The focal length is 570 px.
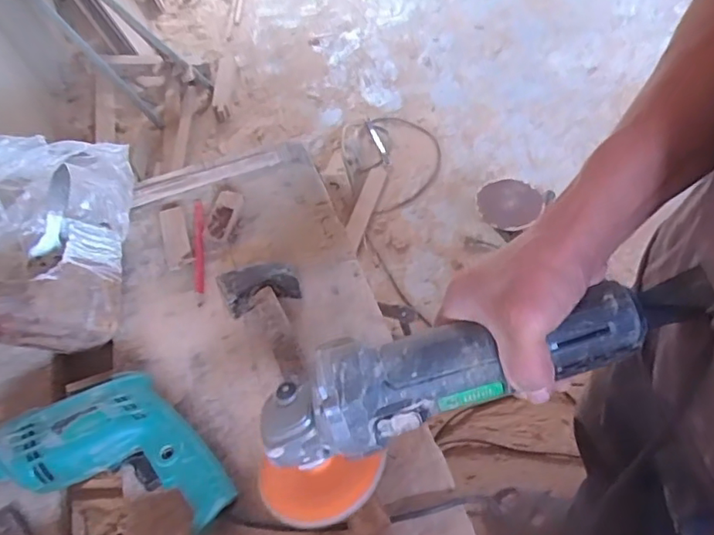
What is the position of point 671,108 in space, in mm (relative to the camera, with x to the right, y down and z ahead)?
(187, -95, 336)

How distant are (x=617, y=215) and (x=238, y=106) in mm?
1824

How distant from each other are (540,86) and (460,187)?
28.82 inches

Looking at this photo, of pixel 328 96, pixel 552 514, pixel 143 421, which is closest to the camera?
pixel 143 421

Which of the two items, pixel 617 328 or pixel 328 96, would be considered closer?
pixel 617 328

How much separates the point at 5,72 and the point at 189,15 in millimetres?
867

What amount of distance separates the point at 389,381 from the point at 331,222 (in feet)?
1.357

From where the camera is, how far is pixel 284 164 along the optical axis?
0.821m

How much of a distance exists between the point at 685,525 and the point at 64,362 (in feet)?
2.196

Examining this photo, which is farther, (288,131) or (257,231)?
(288,131)

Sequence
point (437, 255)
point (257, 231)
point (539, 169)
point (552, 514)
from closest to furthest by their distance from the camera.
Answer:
point (257, 231), point (552, 514), point (437, 255), point (539, 169)

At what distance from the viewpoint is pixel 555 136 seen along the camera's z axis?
6.226 ft

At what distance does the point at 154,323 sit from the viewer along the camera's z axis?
68.0 cm

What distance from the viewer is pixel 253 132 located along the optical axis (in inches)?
77.61

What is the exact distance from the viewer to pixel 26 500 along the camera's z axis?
1.869ft

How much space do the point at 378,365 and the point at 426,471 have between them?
0.746 feet

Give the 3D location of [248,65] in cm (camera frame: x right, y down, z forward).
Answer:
(-40.7, -75.9, 213.0)

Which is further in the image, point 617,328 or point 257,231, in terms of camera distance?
point 257,231

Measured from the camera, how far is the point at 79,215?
70.2 centimetres

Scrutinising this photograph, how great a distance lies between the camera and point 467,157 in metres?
1.837

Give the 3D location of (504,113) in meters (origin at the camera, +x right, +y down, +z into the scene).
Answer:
(0.531, -0.557, 2.038)

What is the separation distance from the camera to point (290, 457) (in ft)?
1.254

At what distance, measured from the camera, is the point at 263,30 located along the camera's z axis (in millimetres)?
2177
